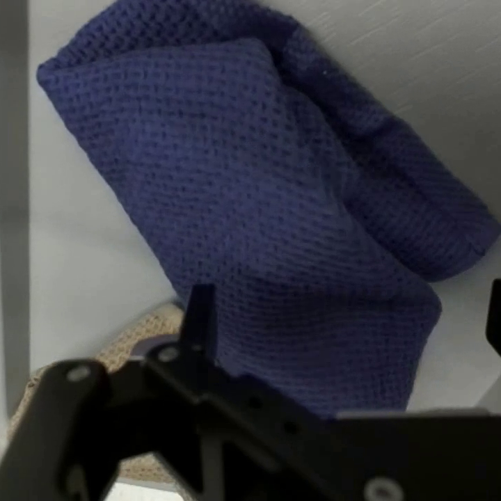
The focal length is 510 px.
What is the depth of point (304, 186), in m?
0.15
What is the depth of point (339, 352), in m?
0.20
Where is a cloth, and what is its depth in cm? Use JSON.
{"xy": [297, 206], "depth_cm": 15.9}
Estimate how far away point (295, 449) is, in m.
0.08
